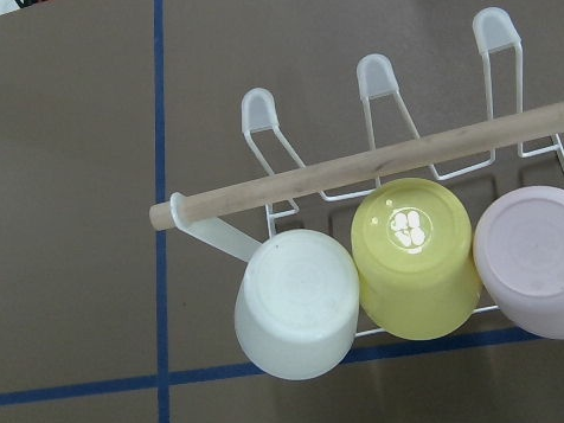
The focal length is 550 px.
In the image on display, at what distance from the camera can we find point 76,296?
1.620ft

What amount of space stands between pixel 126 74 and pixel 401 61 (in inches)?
10.48

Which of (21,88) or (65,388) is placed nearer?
(65,388)

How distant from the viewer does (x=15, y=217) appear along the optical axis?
0.537 metres

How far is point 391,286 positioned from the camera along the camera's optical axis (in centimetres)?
25.1

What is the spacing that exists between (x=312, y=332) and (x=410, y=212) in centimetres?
7.3

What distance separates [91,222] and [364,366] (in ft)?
0.902

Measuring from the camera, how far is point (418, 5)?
458 millimetres

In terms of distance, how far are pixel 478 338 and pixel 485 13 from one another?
222 millimetres

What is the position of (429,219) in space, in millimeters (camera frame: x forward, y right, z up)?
(253, 69, -4)

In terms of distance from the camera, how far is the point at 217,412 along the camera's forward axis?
42.8 cm

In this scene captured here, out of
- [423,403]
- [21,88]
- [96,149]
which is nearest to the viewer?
[423,403]

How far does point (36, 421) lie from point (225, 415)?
169 mm

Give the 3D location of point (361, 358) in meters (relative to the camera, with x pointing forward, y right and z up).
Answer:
(0.403, 0.059, -0.108)

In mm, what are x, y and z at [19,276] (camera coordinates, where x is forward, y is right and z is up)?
(518, -237, -59)

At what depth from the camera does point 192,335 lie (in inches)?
17.74

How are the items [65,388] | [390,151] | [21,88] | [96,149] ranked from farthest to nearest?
[21,88] > [96,149] > [65,388] > [390,151]

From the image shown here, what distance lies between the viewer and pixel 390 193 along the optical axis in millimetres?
264

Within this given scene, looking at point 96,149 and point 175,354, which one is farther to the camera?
point 96,149

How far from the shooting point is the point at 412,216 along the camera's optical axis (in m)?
0.256

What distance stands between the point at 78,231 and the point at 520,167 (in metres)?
0.382

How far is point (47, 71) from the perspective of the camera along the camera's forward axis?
0.571m

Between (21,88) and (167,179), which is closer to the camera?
(167,179)
